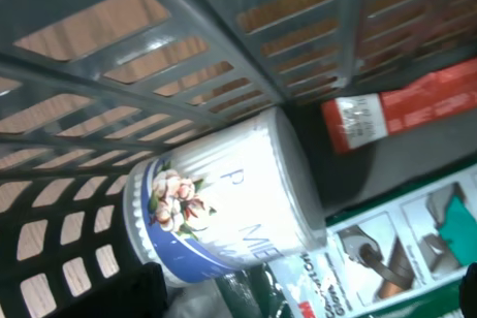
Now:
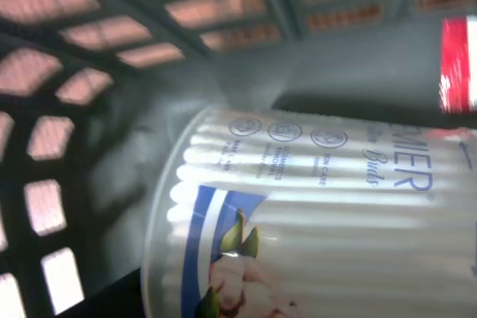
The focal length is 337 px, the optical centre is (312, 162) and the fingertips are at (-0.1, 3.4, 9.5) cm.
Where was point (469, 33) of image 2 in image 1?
[338, 107]
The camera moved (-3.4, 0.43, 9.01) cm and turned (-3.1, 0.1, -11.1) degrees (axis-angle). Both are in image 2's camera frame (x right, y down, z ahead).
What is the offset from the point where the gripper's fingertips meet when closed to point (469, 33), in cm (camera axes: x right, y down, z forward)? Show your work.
In image 1: (338, 107)
Lens distortion: small
Corrected for the turn = (338, 107) rotated by (3.1, -0.1, 11.1) degrees = (350, 94)
Parallax in x = 350 − 469 = -119 px
Pixels from centre = 350 − 312 = 38 px
Depth = (focal length × move right − pixels from centre × move ahead) ÷ parallax = (337 × (-3.4) − 38 × 9.01) ÷ (-119) = (-1145.8 − 342.38) ÷ (-119) = -1488.18 ÷ (-119) = 12.5 cm
Right of the camera = (x − centre x) × depth ÷ focal length = (469 − 312) × 12.5 ÷ 337 = 5.8 cm
Down from the camera = (y − centre y) × depth ÷ focal length = (33 − 162) × 12.5 ÷ 337 = -4.8 cm
From the fingertips = (right, down, depth) − fingertips = (5.8, -4.8, 12.5) − (-0.1, 3.4, 9.5) = (5.9, -8.2, 3.0) cm
Between the fingers? no
